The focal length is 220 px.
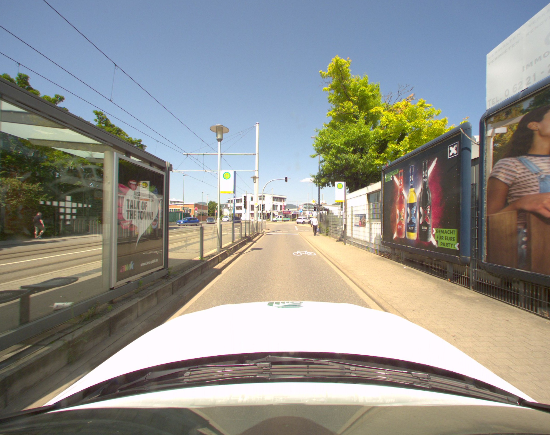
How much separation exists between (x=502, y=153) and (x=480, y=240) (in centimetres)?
149

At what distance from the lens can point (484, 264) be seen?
12.4ft

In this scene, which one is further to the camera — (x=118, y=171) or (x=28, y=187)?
(x=28, y=187)

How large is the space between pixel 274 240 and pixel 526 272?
12784mm

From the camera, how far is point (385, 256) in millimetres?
7789

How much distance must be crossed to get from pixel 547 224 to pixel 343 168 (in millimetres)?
14524

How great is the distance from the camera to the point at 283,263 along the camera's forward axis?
7319 millimetres

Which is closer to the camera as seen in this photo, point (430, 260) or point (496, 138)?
point (496, 138)

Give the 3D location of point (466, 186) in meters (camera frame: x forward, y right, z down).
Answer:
(4.22, 3.82, -0.60)

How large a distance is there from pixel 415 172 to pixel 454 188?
1.57m

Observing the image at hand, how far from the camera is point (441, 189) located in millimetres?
4903

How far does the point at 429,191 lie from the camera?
5.33 m

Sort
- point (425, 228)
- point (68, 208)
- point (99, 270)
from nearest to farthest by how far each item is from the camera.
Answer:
point (68, 208) → point (99, 270) → point (425, 228)

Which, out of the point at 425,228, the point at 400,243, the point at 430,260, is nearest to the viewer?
the point at 425,228

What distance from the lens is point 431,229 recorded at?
17.2 ft

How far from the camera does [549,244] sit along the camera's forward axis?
2.85 m

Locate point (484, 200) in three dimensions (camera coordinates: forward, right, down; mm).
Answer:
(3832, 3796, -303)

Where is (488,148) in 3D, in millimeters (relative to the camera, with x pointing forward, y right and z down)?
(3798, 3840, -1208)

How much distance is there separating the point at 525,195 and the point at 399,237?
12.0ft

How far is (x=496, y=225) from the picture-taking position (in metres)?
3.60

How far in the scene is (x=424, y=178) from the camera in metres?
5.54

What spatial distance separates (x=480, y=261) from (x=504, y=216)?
898mm
